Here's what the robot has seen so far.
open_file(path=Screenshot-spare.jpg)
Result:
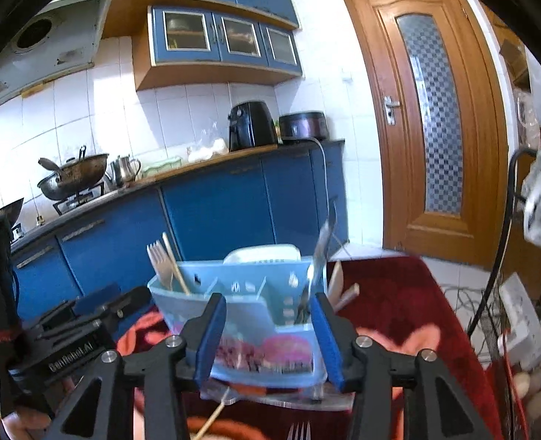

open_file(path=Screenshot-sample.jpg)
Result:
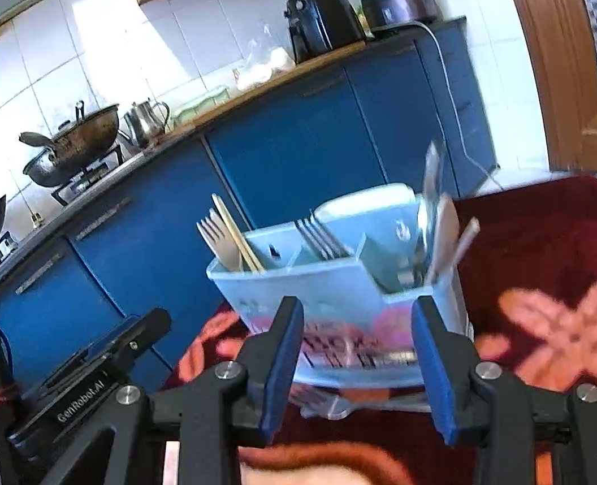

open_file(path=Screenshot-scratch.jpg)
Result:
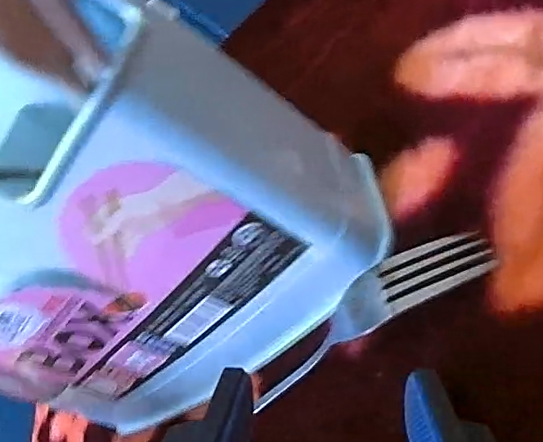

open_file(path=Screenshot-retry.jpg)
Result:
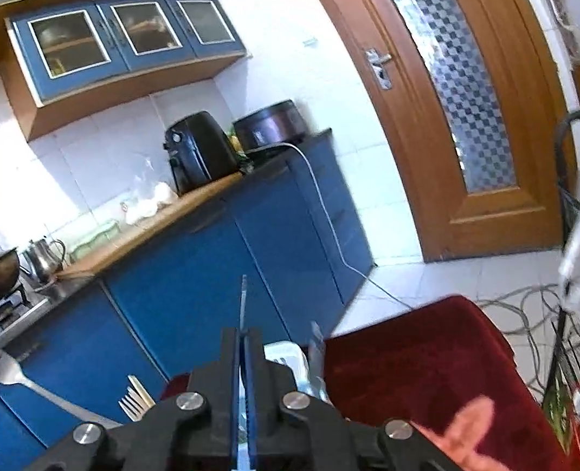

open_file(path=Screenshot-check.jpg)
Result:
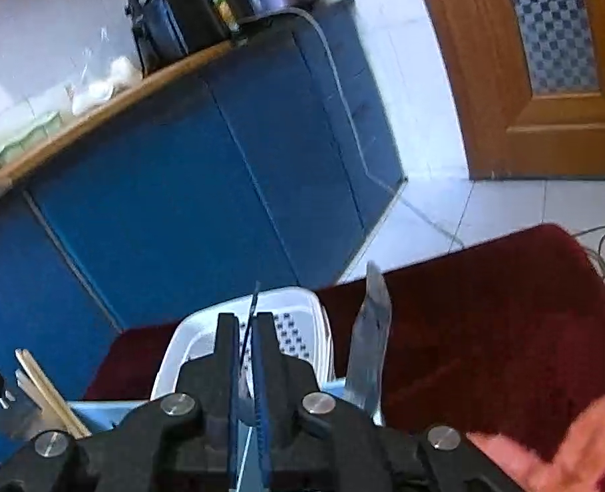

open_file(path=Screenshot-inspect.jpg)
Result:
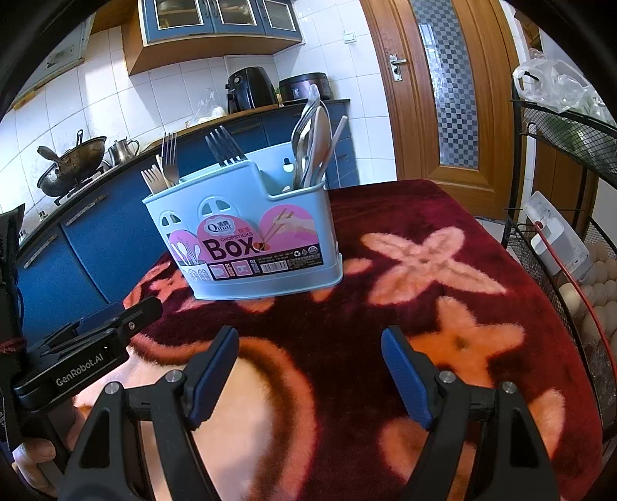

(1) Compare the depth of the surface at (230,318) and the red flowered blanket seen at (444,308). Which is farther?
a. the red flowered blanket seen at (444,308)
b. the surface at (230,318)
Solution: b
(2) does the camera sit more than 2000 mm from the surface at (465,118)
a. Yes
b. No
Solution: b
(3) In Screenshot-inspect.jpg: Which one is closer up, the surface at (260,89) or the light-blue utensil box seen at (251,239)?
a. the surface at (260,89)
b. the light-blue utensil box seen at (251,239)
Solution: b
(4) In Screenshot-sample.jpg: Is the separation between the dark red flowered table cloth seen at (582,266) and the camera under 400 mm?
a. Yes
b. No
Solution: a
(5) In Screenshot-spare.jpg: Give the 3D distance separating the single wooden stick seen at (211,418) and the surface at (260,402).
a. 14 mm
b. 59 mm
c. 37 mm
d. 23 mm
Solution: b
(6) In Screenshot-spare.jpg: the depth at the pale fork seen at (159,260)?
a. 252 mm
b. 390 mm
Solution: a
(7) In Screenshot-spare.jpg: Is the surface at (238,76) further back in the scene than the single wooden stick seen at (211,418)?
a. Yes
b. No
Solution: a
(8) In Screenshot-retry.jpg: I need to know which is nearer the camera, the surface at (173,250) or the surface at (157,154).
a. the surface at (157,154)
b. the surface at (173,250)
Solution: b
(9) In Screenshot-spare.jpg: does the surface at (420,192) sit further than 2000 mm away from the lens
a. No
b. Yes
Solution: a
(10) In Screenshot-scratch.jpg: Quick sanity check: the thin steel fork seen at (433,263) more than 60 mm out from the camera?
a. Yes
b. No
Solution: a
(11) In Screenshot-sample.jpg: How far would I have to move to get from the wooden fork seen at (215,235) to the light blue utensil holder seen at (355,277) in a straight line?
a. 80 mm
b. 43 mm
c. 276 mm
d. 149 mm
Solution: d
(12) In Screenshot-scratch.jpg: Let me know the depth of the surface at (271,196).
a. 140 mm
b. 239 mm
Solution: a
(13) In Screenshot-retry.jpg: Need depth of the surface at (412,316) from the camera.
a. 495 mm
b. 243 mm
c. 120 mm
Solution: a
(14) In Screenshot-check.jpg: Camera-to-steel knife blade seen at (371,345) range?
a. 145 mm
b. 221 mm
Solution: a
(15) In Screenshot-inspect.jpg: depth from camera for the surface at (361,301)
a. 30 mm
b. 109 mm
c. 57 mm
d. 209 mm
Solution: d
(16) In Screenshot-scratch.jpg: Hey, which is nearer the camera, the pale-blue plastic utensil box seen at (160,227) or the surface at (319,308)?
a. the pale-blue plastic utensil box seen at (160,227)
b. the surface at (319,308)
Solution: a
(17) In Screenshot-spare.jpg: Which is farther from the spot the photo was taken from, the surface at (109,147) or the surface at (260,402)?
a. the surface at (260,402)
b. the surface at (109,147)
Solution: b
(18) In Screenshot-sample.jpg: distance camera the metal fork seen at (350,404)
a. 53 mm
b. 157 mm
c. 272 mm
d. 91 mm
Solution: c
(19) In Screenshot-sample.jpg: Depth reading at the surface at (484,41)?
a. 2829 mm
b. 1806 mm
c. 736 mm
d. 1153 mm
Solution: d
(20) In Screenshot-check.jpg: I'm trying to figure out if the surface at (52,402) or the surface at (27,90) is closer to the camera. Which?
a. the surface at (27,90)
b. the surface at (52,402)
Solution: b
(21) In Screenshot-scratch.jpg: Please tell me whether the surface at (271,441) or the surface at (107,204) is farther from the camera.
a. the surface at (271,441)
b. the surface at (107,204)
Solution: a
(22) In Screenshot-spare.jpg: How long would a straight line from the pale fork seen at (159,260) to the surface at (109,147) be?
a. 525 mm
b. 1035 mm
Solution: b
